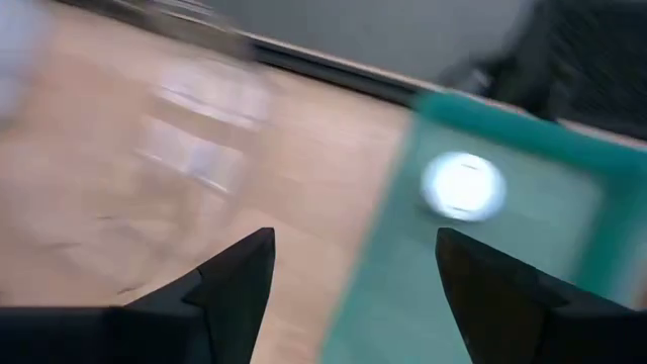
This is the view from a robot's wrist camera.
So how far away from us is point (117, 292) in this picture? No need to be exact. Don't use digits.
Thirty-nine centimetres

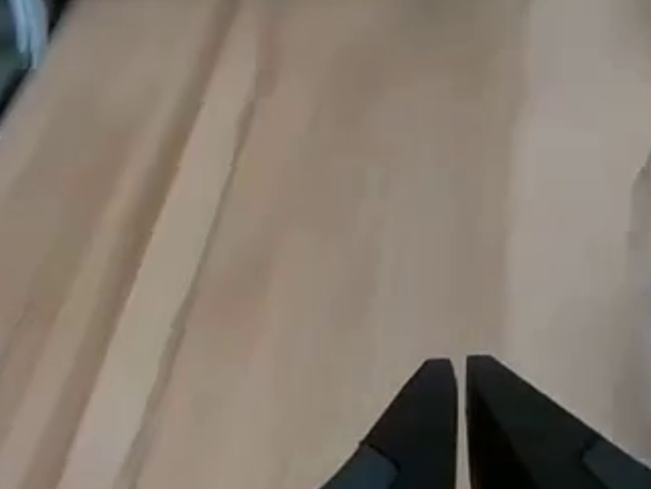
So how far away from us is point (445, 485) in this picture? No need to be exact. Don't use digits.
Six centimetres

